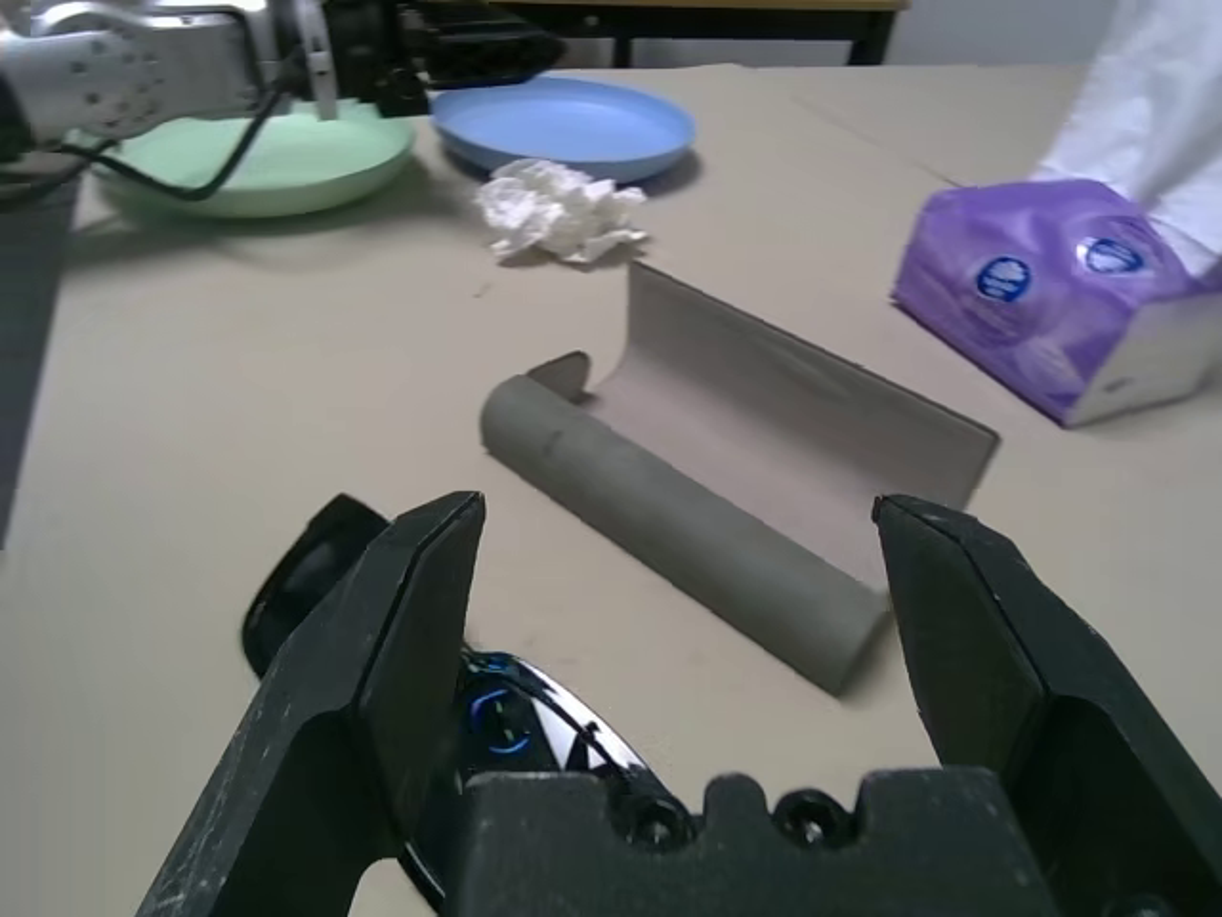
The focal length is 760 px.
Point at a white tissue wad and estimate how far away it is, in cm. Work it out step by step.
Pixel: (545, 205)
Edge pixels: (479, 207), (630, 215)
Size in the image = sqrt((630 - 479)**2 + (215 - 207)**2) = 151 px
True size ~ 8.2 cm
Depth = focal length * true size / size in the image = 760 * 8.2 / 151 = 41.3 cm
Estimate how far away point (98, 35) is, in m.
0.33
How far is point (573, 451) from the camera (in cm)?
25.7
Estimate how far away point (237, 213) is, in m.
0.40
